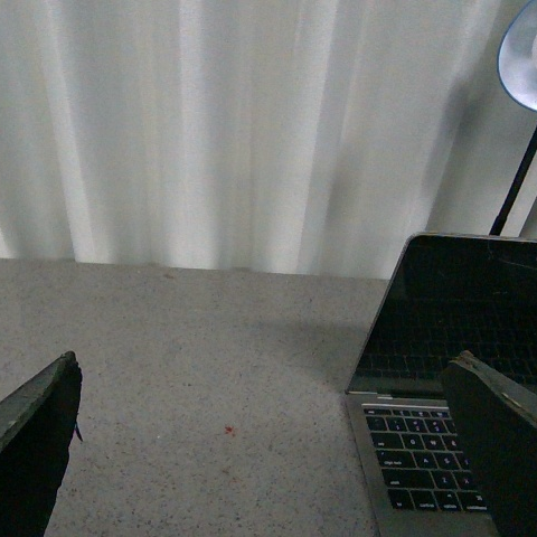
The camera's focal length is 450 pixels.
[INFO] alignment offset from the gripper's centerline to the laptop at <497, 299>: 0.210m to the right; 0.123m down
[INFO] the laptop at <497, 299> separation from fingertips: 0.326m
